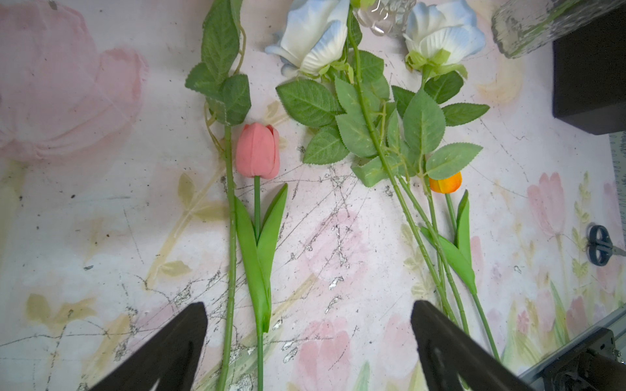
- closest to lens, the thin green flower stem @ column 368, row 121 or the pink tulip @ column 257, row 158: the pink tulip
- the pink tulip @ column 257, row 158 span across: 0.033 m
